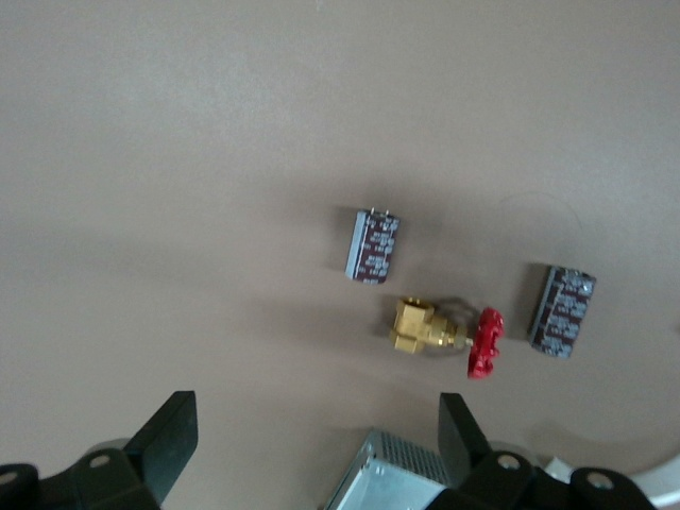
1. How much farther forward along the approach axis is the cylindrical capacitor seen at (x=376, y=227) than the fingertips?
11.4 cm
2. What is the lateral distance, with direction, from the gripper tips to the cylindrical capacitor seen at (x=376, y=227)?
3.2 cm right
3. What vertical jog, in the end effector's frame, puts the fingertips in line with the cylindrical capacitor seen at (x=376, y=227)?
7.3 cm up
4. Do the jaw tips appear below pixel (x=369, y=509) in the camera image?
no
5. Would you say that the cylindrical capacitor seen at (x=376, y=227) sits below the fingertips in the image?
no
